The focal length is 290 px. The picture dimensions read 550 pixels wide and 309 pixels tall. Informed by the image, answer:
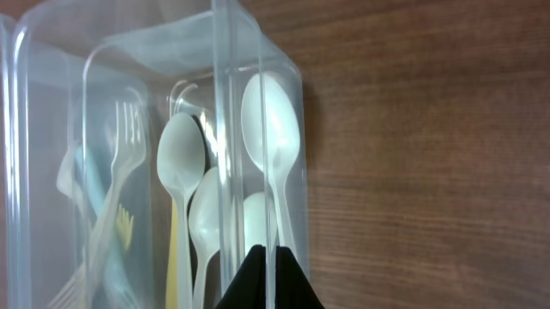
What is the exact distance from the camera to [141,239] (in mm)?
248

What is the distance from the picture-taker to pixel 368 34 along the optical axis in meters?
0.167

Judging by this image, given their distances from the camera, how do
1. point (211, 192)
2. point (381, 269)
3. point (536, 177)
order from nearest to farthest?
point (536, 177) → point (381, 269) → point (211, 192)

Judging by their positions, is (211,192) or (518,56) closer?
(518,56)

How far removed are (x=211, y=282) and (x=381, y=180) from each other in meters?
0.144

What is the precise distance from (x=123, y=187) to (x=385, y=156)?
219 mm

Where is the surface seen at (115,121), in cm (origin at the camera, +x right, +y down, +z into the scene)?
(-14.3, -3.0, 25.5)

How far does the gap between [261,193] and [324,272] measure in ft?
0.206

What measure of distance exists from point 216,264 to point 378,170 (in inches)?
5.26

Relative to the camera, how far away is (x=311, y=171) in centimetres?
18.1

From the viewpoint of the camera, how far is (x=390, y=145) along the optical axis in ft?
0.532

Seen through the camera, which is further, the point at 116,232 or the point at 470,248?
the point at 116,232

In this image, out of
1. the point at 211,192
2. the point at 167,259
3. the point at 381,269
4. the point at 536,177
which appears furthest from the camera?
the point at 167,259

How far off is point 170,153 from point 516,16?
213 mm

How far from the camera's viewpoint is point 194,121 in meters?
0.216

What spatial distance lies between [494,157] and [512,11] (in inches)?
2.80

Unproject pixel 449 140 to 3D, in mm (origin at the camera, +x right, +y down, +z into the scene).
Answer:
(91, -7, 151)

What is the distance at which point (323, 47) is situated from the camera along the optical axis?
0.583 feet

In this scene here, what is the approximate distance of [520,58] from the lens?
138 mm

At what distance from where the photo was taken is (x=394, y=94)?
0.161 metres

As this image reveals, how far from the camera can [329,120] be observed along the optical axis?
0.579 feet

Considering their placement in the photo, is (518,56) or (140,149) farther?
(140,149)

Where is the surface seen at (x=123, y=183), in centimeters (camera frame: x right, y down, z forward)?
(-13.4, 2.6, 25.3)
